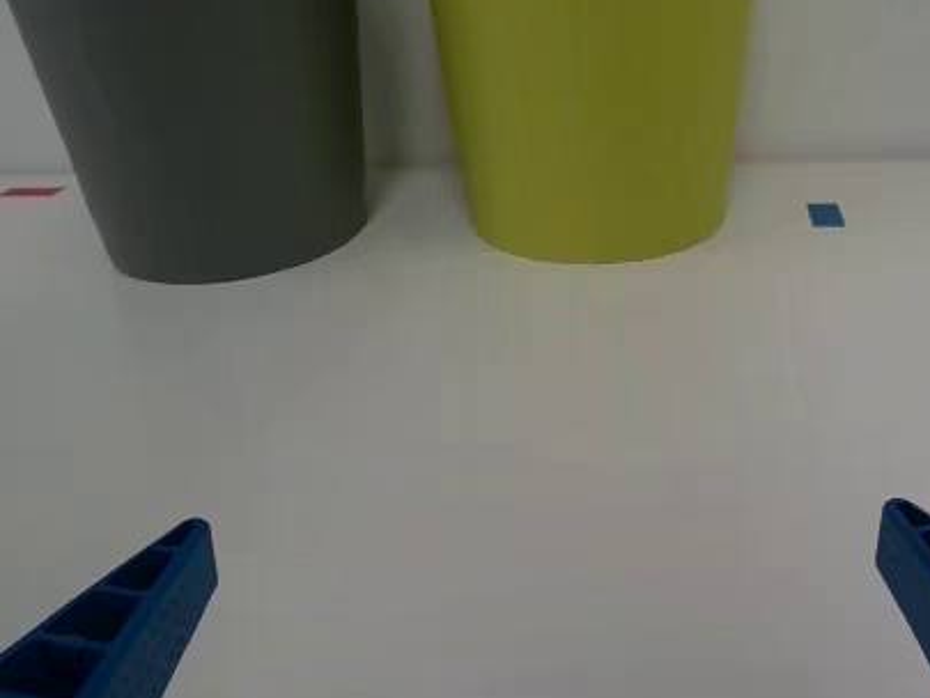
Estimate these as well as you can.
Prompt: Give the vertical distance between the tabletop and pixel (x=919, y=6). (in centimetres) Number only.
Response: 10.6

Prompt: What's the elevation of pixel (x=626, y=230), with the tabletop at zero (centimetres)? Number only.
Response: 1.9

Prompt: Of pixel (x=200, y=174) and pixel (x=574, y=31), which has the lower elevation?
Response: pixel (x=200, y=174)

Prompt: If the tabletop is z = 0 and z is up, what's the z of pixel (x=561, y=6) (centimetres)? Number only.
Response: 14.1

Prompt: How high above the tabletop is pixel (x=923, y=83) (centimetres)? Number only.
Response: 5.3

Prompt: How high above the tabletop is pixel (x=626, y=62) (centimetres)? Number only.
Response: 11.2

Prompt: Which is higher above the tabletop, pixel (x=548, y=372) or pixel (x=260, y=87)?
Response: pixel (x=260, y=87)

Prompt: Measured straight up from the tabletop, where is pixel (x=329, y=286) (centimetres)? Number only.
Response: 0.0

